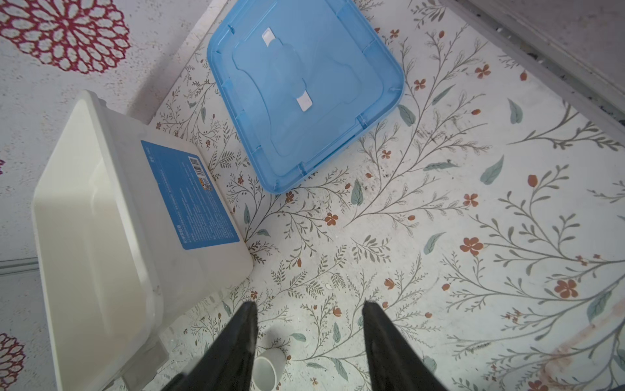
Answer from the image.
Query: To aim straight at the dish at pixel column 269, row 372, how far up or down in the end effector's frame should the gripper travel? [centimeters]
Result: down: 29.3 cm
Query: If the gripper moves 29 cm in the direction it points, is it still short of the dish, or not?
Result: no
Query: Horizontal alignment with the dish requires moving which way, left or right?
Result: left
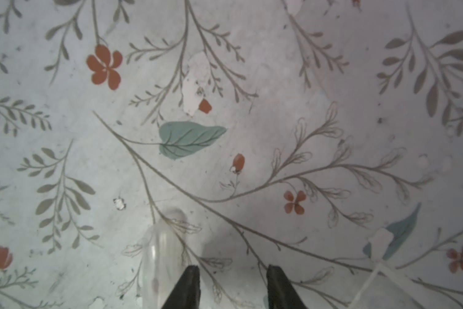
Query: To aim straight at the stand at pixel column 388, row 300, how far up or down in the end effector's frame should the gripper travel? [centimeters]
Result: down: 1.9 cm
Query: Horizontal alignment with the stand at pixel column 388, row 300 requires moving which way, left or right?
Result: right
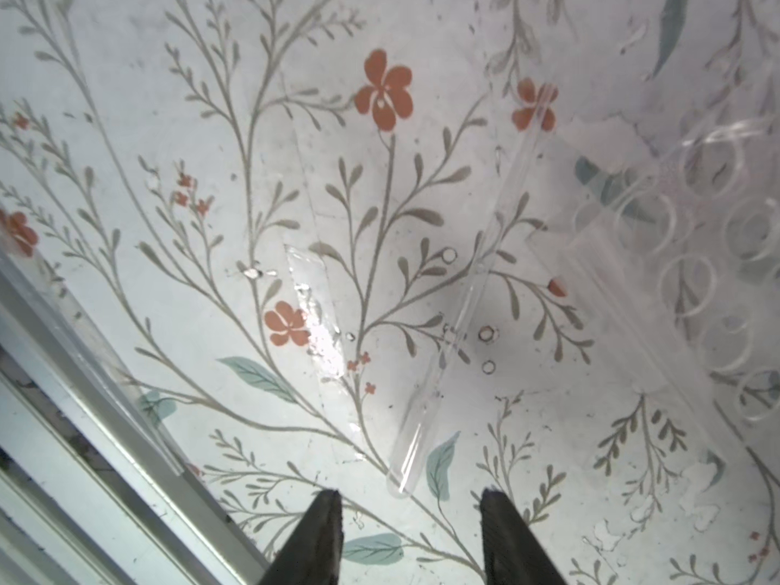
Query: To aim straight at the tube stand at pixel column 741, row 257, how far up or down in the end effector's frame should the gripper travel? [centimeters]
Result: up: 4.6 cm
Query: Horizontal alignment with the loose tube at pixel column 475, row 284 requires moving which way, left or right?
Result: right
